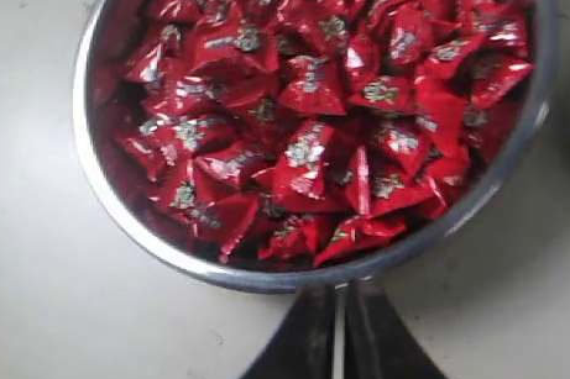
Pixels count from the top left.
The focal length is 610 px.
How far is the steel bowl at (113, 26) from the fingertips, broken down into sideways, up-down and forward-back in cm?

left: 11.9cm, then up: 2.6cm, then forward: 22.9cm

